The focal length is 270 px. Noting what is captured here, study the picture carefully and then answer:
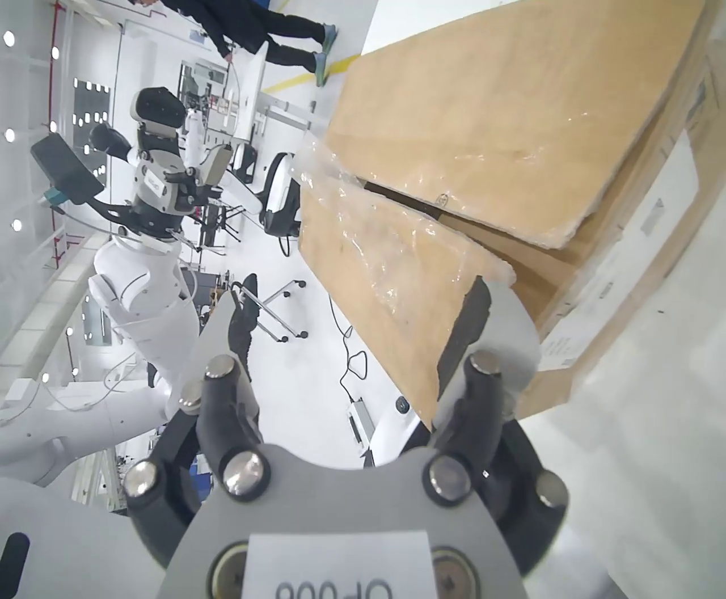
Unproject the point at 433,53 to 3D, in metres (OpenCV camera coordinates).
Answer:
(0.058, -0.166, 0.182)

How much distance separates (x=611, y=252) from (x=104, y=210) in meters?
0.429

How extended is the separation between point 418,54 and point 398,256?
0.156 metres

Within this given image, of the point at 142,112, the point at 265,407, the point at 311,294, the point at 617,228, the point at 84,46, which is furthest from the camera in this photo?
the point at 84,46

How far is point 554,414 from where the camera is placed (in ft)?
0.786

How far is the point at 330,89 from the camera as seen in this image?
7.267ft

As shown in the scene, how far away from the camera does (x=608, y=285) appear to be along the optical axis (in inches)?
5.03

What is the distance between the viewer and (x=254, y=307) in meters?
1.984

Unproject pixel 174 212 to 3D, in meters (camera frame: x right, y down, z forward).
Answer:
(-0.209, -0.089, 0.316)

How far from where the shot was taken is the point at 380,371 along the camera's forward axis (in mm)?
1405

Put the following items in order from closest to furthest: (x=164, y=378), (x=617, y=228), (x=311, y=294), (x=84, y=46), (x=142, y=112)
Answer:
(x=617, y=228), (x=142, y=112), (x=164, y=378), (x=311, y=294), (x=84, y=46)

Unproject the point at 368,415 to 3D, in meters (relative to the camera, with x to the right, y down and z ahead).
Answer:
(0.088, 0.666, 1.410)

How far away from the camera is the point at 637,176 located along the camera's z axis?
0.092m

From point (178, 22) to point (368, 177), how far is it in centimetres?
812.3

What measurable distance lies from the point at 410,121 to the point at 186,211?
0.909ft

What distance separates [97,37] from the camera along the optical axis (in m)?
4.895

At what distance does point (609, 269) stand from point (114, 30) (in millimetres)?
8709

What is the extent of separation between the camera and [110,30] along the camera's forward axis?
4919mm

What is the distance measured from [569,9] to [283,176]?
89.62 inches

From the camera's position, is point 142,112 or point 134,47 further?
point 134,47

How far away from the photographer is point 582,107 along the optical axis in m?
0.102

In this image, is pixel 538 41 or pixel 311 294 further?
pixel 311 294

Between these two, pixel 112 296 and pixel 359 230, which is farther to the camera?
pixel 112 296
